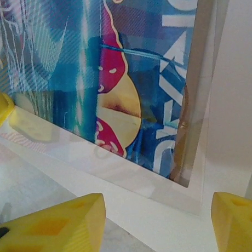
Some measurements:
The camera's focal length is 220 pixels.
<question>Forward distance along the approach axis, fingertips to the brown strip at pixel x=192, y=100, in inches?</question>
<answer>About 1 in.</answer>
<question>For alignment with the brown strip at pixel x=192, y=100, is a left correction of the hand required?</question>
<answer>No.</answer>
